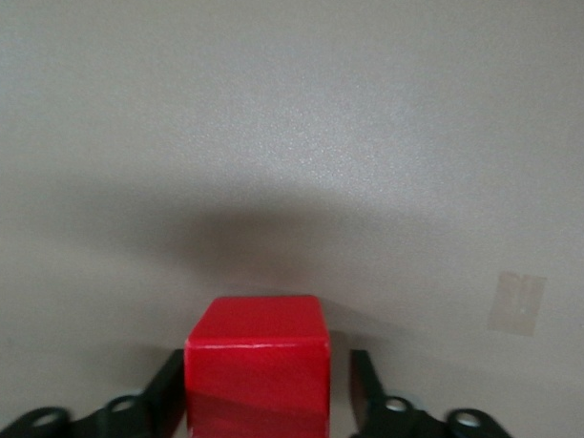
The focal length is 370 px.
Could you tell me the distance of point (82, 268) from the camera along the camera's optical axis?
6.66 inches

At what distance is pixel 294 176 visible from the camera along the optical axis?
167 millimetres

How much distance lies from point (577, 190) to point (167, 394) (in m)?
0.196

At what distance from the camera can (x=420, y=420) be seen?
0.350ft

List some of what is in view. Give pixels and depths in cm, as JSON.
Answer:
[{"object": "block", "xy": [259, 369], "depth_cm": 12.2}]

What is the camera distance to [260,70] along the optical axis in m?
0.162

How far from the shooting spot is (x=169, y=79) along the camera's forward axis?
161mm

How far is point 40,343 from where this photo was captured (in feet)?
0.566

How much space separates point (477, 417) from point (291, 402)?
0.189ft

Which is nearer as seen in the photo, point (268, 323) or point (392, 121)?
point (268, 323)

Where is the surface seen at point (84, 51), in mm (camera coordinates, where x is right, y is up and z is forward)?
(-89, 72, 160)

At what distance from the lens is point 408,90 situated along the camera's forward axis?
16.4cm

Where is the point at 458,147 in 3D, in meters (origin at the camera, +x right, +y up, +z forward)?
(0.075, 0.032, 0.167)

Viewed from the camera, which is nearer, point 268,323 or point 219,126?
point 268,323

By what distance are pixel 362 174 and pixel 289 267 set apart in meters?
0.054

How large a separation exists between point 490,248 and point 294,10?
13.9 centimetres

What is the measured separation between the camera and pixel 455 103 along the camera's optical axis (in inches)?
6.49
